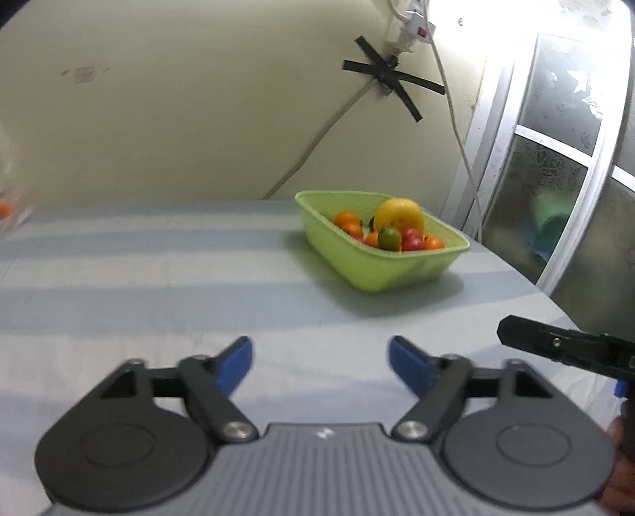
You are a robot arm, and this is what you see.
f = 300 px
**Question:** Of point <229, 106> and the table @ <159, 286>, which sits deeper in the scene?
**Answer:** point <229, 106>

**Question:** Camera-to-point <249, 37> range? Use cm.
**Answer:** 33.6 cm

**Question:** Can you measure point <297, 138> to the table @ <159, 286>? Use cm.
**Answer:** 34.6 cm

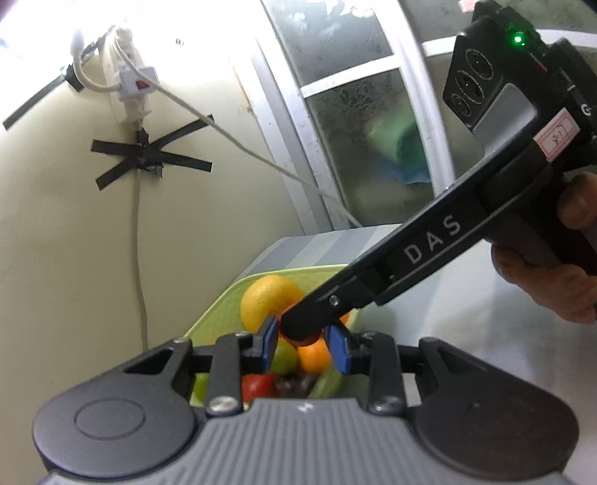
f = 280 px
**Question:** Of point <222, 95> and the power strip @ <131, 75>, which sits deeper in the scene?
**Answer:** point <222, 95>

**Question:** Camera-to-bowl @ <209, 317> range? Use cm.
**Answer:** 29.5 cm

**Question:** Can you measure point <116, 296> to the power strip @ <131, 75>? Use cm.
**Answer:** 30.8 cm

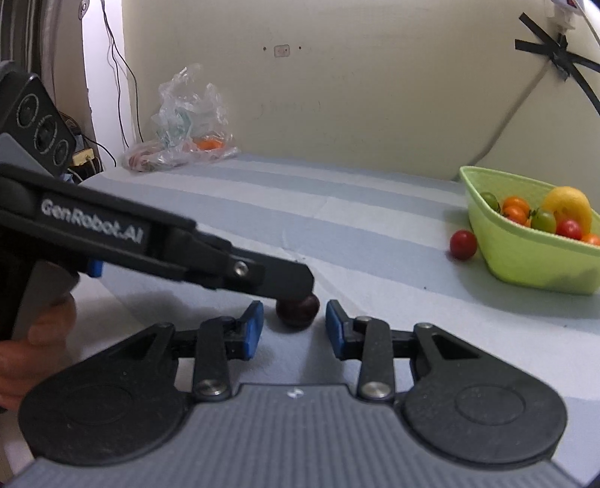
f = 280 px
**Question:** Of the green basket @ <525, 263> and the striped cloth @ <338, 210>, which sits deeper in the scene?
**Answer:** the striped cloth

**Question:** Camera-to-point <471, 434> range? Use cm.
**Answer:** 3.5 cm

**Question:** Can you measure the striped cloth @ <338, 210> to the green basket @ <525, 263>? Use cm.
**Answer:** 19.9 cm

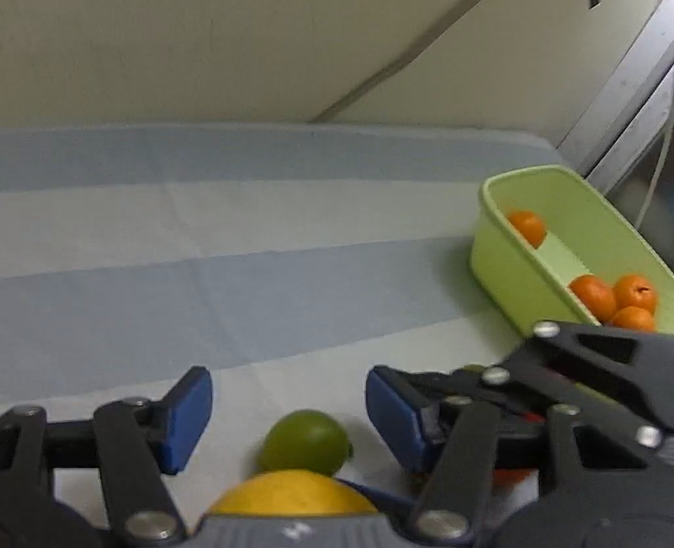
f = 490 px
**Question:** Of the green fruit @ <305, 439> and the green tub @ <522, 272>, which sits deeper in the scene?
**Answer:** the green tub

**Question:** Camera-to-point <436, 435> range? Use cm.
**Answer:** 10.0 cm

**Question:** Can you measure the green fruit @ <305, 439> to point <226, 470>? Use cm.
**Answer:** 4.1 cm

